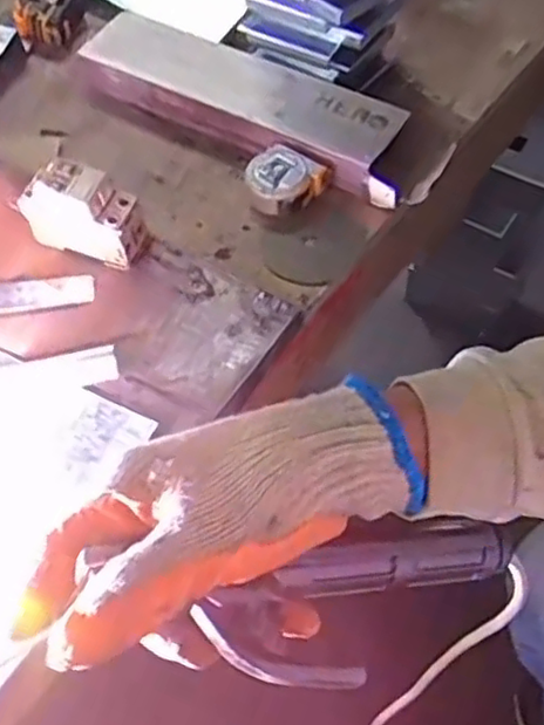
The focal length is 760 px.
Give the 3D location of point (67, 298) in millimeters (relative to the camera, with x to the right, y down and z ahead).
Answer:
(-157, -49, 583)

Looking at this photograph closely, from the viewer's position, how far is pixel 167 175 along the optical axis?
66.5 cm

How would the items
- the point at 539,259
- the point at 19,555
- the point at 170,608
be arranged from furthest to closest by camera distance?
the point at 539,259 > the point at 19,555 > the point at 170,608

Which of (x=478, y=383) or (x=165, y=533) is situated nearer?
(x=165, y=533)

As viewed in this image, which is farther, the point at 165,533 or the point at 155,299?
the point at 155,299

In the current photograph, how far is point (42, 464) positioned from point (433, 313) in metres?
0.962

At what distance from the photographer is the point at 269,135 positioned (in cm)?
66.5

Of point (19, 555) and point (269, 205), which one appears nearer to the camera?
point (19, 555)

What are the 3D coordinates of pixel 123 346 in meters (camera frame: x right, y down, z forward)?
(-0.109, -0.012, 0.560)

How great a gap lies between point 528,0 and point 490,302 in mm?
547

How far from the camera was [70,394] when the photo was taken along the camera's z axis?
522 mm

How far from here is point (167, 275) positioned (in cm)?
58.9

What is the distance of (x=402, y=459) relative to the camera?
12.19 inches

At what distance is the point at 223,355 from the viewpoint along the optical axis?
0.548 m

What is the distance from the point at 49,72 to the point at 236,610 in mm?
626

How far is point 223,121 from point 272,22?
10.5cm

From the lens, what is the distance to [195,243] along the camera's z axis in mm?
633

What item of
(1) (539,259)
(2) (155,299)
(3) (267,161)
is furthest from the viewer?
(1) (539,259)

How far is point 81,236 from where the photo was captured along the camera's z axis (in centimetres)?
57.4

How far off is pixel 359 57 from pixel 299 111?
0.082m

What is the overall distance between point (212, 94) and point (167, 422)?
1.055ft

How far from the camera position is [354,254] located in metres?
0.620

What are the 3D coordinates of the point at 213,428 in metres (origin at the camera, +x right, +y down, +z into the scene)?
(-0.024, 0.028, 0.315)
